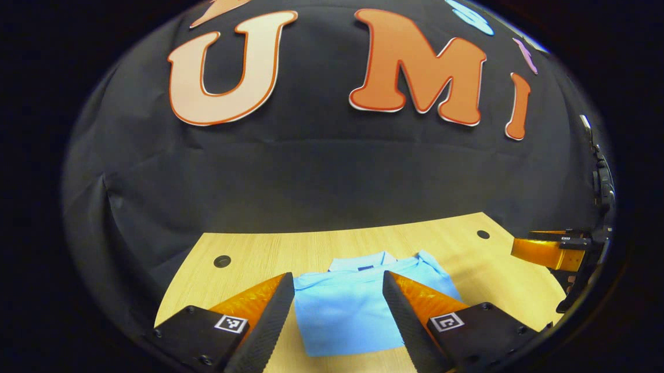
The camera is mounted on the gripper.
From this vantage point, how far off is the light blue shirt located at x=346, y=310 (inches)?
about 11.1 inches
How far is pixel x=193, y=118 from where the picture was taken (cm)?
about 31.3 centimetres
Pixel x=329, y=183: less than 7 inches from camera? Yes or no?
no
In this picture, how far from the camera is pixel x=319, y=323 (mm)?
about 253 millimetres
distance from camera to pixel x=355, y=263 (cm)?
about 42.3 centimetres
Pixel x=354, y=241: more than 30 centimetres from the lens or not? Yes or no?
yes
